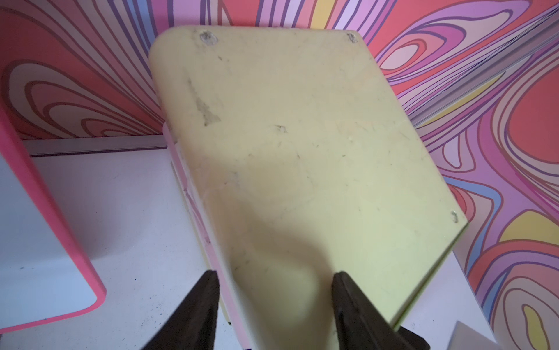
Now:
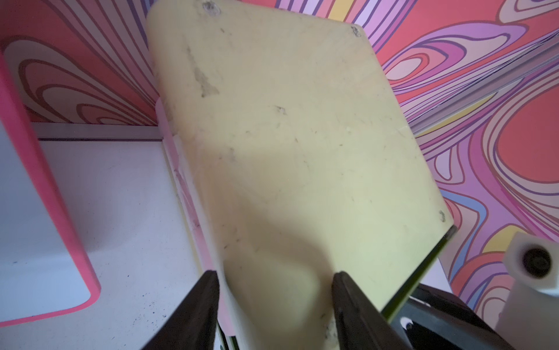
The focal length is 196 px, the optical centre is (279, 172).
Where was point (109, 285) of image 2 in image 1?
[118, 289]
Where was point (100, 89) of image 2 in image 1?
[100, 103]
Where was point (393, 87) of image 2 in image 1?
[389, 77]
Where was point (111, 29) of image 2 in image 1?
[104, 46]
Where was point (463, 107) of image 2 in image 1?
[469, 91]
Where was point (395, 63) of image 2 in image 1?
[390, 52]
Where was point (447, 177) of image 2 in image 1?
[457, 165]
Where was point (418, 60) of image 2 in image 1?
[415, 47]
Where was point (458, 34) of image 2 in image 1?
[455, 15]
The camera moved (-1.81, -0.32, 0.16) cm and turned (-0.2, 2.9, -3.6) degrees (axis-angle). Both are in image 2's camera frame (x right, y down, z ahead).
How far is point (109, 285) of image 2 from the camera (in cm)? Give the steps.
In image 1: (118, 289)
Lens distortion: small, but non-square pixels can throw off triangulation
Depth ≈ 21.9 cm
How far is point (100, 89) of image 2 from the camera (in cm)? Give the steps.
In image 1: (100, 103)
Lens distortion: small
Corrected for the turn = (100, 103) rotated by (0.2, -2.9, 3.6) degrees = (86, 87)
Disparity in x = 86 - 100 = -14 px
Pixels from centre = 86 - 279 = -193 px
Depth = (focal length * move right - pixels from centre * move ahead) / disparity = (196 * (-1.81) - (-193) * 0.16) / (-14) = (-354.76 - (-30.88)) / (-14) = -323.88 / (-14) = 23.1 cm
